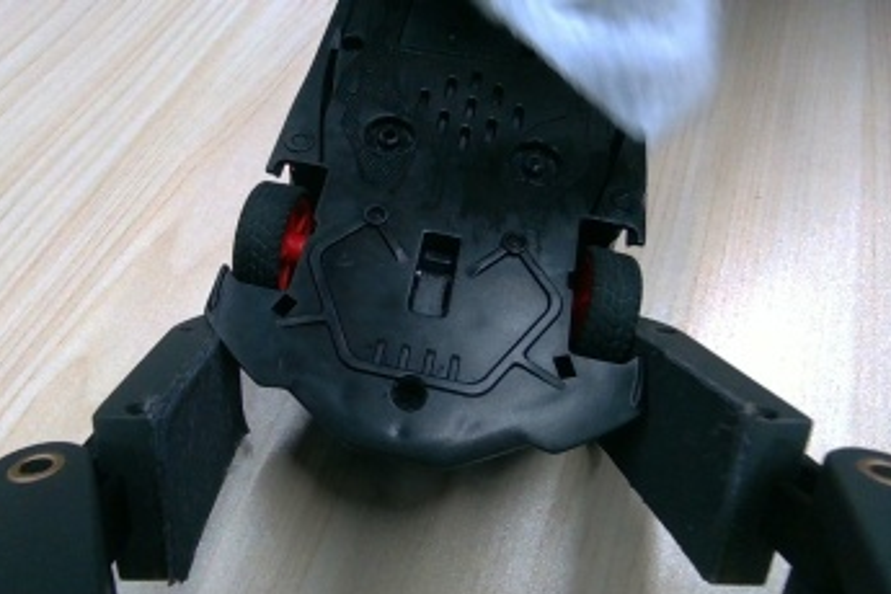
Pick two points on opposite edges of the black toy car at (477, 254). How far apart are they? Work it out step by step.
Actual size ~ 6.1 cm
Edge pixels: (272, 159), (635, 328)
Size in pixels = sqrt((635 - 272)**2 + (328 - 159)**2) = 400 px
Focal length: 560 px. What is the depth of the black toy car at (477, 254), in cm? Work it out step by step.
Distance from the camera = focal length * actual size / size in pixels = 560 * 6.1 / 400 = 8.5 cm
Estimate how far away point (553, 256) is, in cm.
8.3
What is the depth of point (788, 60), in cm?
14.7
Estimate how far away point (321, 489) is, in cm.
10.7
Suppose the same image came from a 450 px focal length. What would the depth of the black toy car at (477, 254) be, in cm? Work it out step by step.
Distance from the camera = focal length * actual size / size in pixels = 450 * 6.1 / 400 = 6.9 cm
